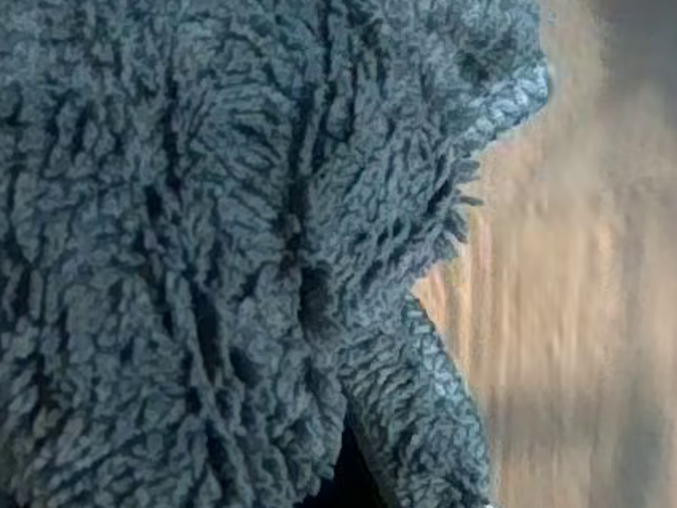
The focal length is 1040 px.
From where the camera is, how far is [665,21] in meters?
0.288

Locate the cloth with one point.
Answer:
(122, 141)

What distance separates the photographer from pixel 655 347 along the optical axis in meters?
0.315

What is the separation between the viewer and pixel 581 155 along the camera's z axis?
28.9 cm

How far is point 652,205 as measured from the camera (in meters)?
0.302

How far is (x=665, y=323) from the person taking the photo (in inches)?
12.40
